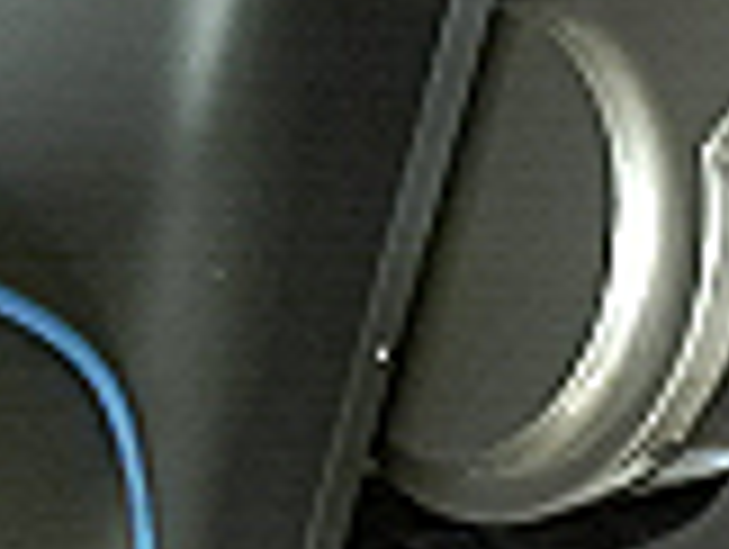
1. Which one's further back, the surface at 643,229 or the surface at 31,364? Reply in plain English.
The surface at 31,364 is farther.
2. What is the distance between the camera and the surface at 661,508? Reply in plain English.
That's 284 millimeters.
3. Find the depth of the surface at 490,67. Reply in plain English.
Looks like 170 millimeters.
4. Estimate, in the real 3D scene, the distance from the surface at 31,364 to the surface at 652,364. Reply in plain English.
118 millimeters or so.
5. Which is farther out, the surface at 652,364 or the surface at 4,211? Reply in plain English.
The surface at 4,211 is the farther one.
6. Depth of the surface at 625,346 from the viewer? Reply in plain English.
It's 143 millimeters away.
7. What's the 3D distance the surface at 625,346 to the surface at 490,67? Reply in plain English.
That's roughly 66 millimeters.
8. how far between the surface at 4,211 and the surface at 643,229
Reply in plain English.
Roughly 118 millimeters in a straight line.
